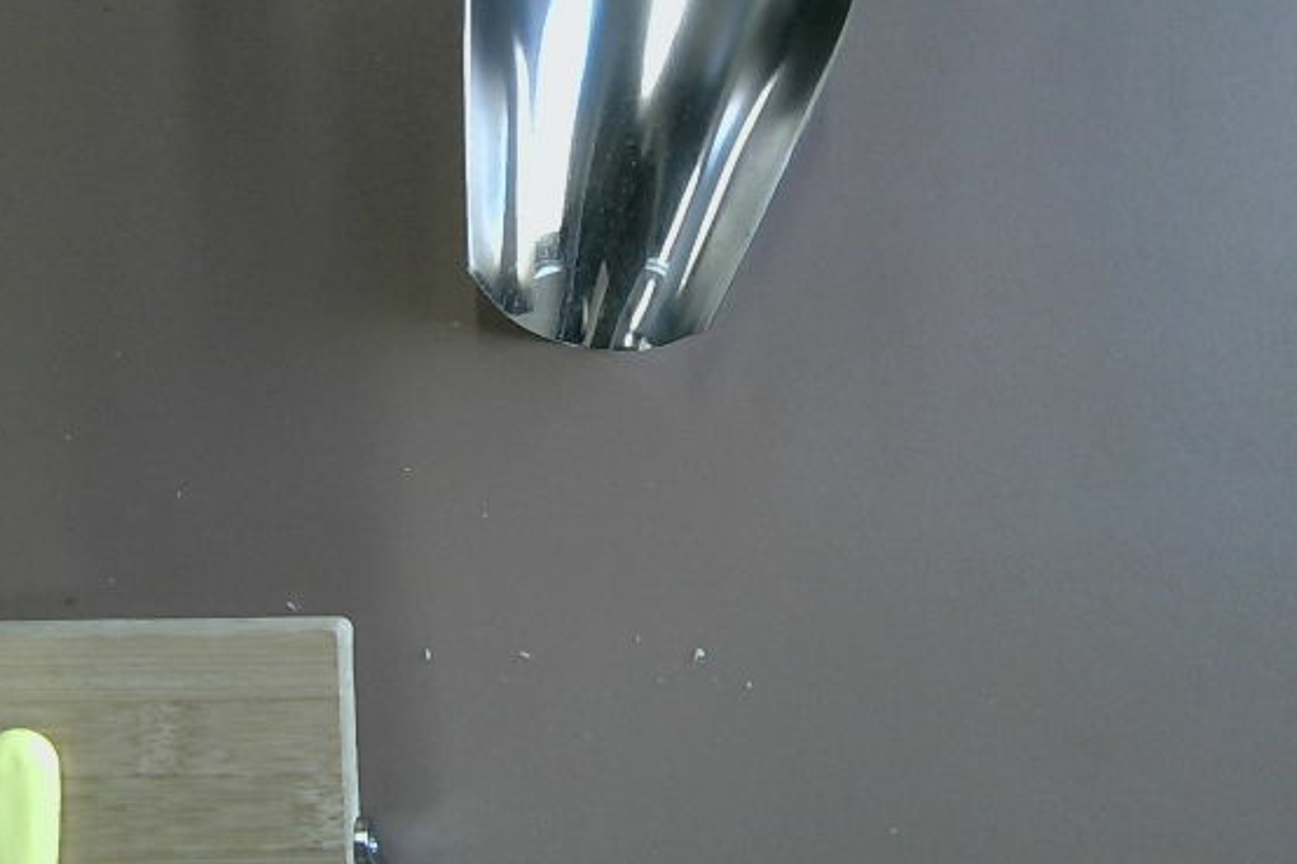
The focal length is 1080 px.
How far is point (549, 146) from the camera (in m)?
0.286
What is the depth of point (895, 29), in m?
0.304
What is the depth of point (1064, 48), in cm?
30.4
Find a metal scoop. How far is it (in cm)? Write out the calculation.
Location: (647, 104)
Edge pixels: (464, 134), (801, 134)
Span in the image = 801 - 464 = 337 px
Real span: about 8.7 cm
Depth = focal length * real span / span in the image = 1080 * 8.7 / 337 = 27.9 cm
